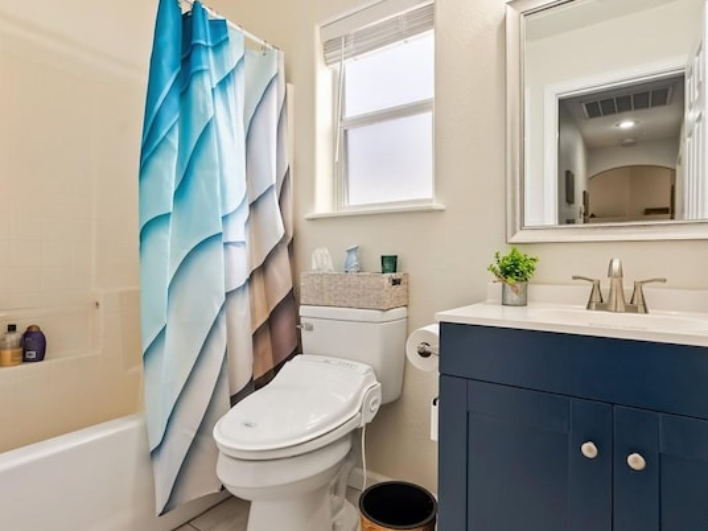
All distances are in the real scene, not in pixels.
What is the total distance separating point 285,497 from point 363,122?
5.04ft

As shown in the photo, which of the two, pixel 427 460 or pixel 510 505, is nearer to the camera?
pixel 510 505

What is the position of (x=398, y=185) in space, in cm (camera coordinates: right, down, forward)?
(20, -36, 178)

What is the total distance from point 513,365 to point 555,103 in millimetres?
910

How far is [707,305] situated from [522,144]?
709 millimetres

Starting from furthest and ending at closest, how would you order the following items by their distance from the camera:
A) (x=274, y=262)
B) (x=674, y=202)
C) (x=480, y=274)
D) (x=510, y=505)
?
(x=274, y=262), (x=480, y=274), (x=674, y=202), (x=510, y=505)

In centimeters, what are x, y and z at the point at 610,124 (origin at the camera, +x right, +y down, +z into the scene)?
(81, -44, 125)

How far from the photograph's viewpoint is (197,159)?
1460 millimetres

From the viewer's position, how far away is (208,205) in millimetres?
1460

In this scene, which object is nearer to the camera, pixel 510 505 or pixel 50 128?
pixel 510 505

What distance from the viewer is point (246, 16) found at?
2151 millimetres

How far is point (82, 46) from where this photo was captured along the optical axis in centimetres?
196

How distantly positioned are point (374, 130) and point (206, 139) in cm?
77

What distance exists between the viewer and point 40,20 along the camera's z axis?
1833 mm

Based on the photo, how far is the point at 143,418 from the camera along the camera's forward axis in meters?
1.40

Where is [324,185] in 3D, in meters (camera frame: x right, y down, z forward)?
(-0.14, -0.38, 1.90)

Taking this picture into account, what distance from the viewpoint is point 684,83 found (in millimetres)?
1133

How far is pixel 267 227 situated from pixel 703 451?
1.54 metres

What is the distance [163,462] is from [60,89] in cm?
174

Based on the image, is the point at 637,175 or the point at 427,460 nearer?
the point at 637,175

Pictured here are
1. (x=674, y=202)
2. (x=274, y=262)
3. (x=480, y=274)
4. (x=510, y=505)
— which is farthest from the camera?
(x=274, y=262)

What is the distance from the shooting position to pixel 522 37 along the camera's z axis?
136 cm

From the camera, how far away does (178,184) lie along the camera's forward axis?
144cm
